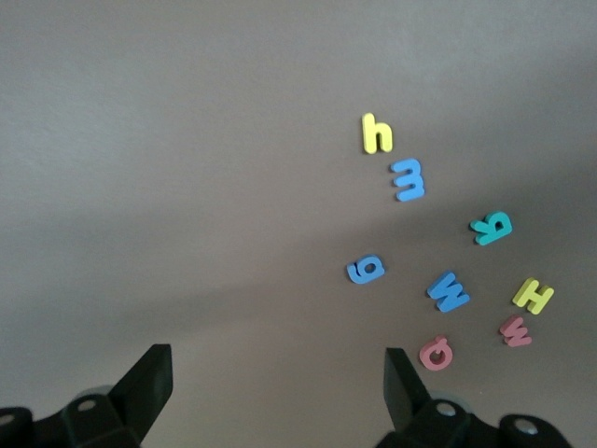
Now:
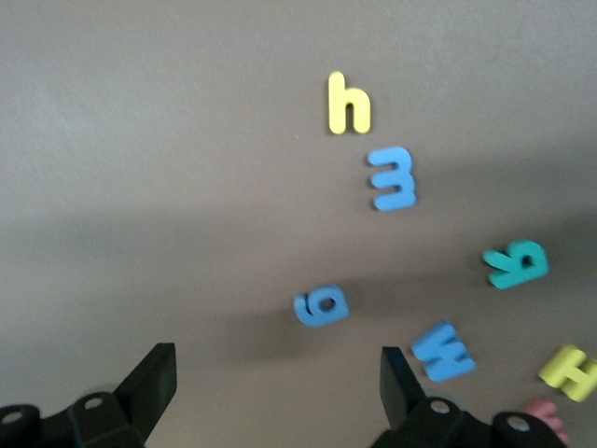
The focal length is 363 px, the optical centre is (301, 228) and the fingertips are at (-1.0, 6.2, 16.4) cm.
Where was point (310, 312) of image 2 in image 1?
[359, 275]
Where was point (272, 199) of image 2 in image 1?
[328, 199]
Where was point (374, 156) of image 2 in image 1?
[396, 166]
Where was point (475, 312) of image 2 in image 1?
[467, 262]
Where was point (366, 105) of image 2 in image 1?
[389, 133]
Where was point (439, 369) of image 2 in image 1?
[447, 303]
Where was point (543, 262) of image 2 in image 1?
[509, 225]
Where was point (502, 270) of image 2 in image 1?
[483, 232]
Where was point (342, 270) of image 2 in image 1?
[378, 243]
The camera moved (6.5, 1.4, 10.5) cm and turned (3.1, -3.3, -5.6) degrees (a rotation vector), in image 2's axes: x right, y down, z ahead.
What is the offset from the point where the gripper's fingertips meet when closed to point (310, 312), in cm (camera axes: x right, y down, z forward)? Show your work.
Same point in image 1: (359, 275)
Lens distortion: small
Corrected for the turn = (359, 275) rotated by (-3.1, 3.3, 5.6) degrees = (375, 302)
Disparity in x = 375 - 310 = 65 px
Pixels from centre = 375 - 301 = 74 px
Depth = (focal length × move right - pixels from centre × move ahead) / disparity = (363 × 6.5 - 74 × 10.5) / 65 = (2359.5 - 777) / 65 = 1582.5 / 65 = 24.3 cm
Right of the camera = (x - centre x) × depth / focal length = (310 - 301) × 24.3 / 363 = 0.6 cm
Down from the camera = (y - centre y) × depth / focal length = (312 - 228) × 24.3 / 363 = 5.6 cm
Offset = (right, down, depth) - fingertips = (0.6, 5.6, 24.3) - (-1.0, 6.2, 16.4) = (1.6, -0.6, 7.9) cm
Between the fingers? no
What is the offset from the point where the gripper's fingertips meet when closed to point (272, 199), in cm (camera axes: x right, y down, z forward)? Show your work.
Same point in image 1: (328, 199)
Lens distortion: small
Corrected for the turn = (328, 199) rotated by (-3.1, 3.3, 5.6) degrees = (351, 222)
Disparity in x = 351 - 272 = 79 px
Pixels from centre = 351 - 301 = 50 px
Depth = (focal length × move right - pixels from centre × move ahead) / disparity = (363 × 6.5 - 50 × 10.5) / 79 = (2359.5 - 525) / 79 = 1834.5 / 79 = 23.2 cm
Right of the camera = (x - centre x) × depth / focal length = (272 - 301) × 23.2 / 363 = -1.9 cm
Down from the camera = (y - centre y) × depth / focal length = (199 - 228) × 23.2 / 363 = -1.9 cm
Offset = (right, down, depth) - fingertips = (-1.9, -1.9, 23.2) - (-1.0, 6.2, 16.4) = (-0.9, -8.1, 6.8) cm
Between the fingers? no
